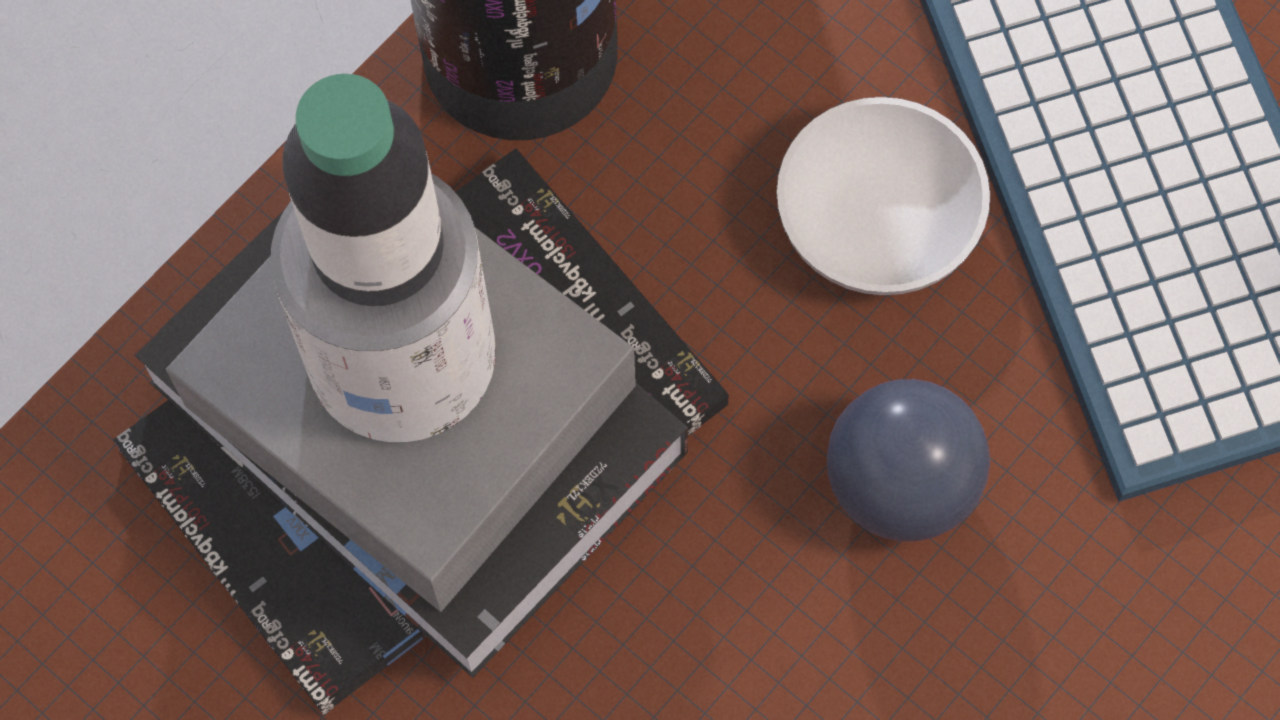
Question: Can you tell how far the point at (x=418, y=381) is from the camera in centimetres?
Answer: 97.5 centimeters

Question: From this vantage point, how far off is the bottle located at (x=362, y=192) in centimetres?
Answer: 86.2 centimeters

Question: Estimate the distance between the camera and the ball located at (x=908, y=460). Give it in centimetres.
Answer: 106.4 centimeters

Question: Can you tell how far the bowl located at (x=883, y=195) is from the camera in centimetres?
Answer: 117.0 centimeters

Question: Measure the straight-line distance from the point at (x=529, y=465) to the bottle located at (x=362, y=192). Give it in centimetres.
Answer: 20.2 centimeters

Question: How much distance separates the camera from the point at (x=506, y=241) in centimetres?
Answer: 115.4 centimeters

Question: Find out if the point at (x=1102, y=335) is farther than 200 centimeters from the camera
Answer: no

